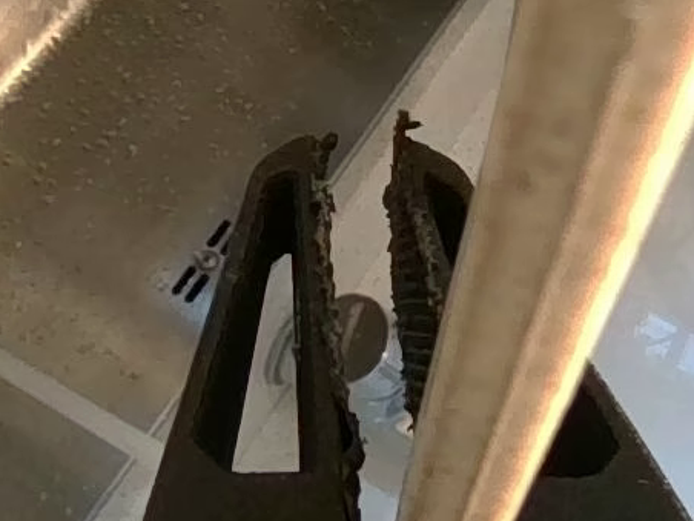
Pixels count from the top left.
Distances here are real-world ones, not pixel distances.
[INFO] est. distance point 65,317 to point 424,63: 25 cm
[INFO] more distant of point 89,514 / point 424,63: point 424,63
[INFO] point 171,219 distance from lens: 53 cm
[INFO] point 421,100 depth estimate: 56 cm
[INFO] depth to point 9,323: 50 cm
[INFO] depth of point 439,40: 58 cm
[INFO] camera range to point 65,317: 50 cm
